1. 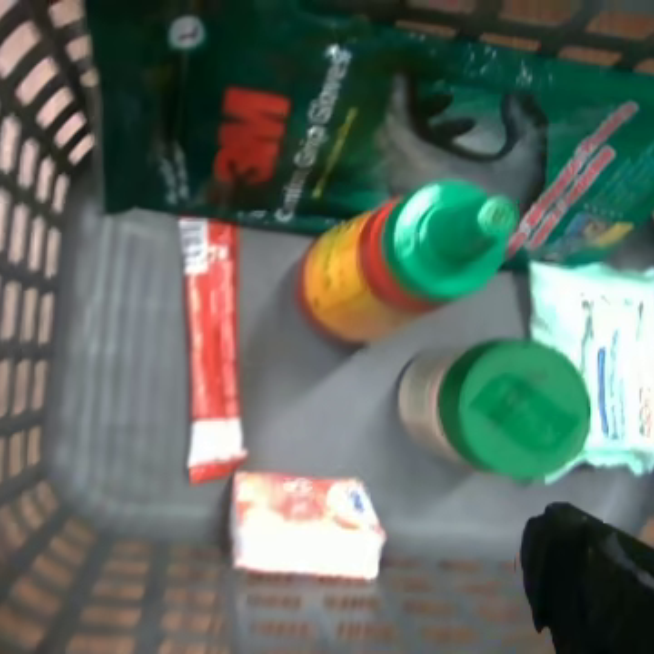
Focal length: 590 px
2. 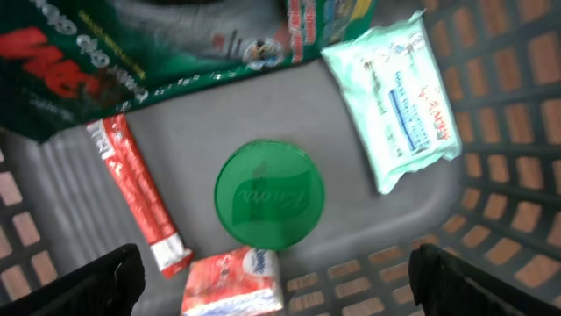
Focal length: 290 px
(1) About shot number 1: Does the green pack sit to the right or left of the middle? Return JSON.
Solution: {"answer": "left"}
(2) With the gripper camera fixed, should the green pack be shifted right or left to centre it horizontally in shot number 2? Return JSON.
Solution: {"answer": "left"}
